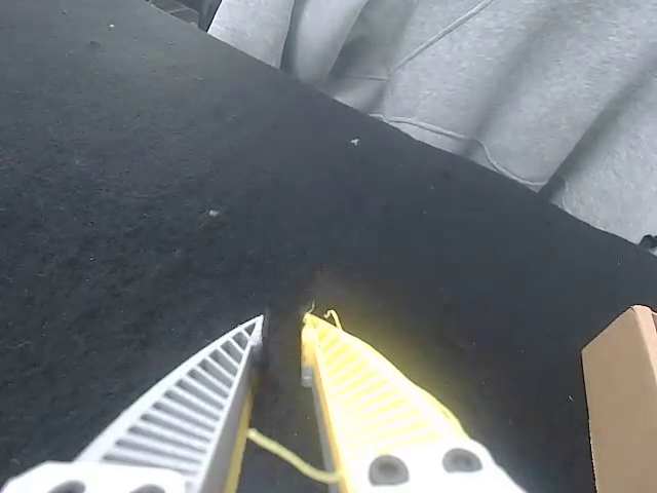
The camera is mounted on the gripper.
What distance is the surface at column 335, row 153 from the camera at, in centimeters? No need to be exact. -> It's about 36 cm away.
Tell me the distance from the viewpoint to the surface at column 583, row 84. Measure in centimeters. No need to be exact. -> Maybe 50 cm.
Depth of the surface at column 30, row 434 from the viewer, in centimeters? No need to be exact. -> Somewhere near 18 cm.
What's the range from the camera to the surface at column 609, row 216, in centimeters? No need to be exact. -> The depth is 50 cm.
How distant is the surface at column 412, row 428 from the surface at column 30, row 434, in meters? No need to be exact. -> Roughly 0.16 m.
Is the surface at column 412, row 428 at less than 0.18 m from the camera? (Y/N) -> Y
